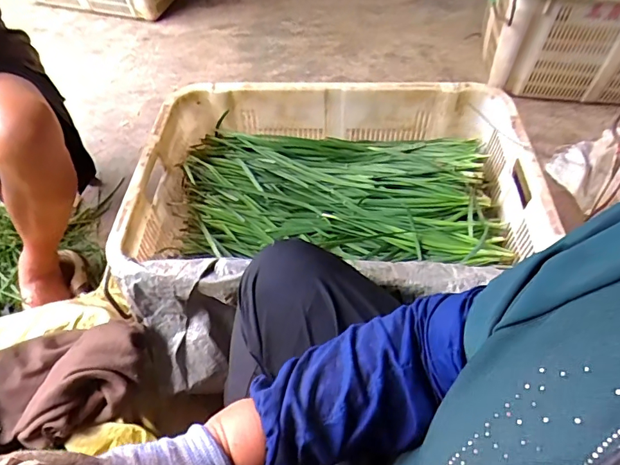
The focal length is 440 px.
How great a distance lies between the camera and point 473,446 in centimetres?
24.7

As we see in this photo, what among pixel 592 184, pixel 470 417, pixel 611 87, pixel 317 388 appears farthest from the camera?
pixel 611 87

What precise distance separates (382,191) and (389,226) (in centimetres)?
8.1

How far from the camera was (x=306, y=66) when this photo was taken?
172.3cm

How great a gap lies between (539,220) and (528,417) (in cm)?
55.6

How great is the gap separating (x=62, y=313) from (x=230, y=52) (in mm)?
1279

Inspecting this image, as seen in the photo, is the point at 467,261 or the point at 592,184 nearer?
the point at 467,261

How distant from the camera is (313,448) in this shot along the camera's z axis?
0.361m

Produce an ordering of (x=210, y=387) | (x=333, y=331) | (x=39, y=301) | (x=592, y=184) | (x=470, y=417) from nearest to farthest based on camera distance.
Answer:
(x=470, y=417) < (x=333, y=331) < (x=210, y=387) < (x=39, y=301) < (x=592, y=184)

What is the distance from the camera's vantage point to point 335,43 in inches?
69.24

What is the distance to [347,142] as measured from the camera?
3.296 ft

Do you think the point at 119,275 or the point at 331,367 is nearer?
the point at 331,367

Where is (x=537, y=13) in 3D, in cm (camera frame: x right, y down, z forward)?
(61.9, -59.5, 120.8)

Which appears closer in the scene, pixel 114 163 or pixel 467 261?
pixel 467 261

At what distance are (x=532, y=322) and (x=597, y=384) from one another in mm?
51

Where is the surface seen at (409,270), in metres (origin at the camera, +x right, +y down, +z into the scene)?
(0.135, 0.052, 0.600)

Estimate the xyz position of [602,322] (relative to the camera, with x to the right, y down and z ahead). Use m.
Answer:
(0.144, 0.045, 0.219)

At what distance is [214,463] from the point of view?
1.138ft

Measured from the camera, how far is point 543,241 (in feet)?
2.270

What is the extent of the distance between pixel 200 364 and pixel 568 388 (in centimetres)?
56.8

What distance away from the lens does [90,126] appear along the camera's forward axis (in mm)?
1440

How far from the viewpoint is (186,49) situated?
176.5cm

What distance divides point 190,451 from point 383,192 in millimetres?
617
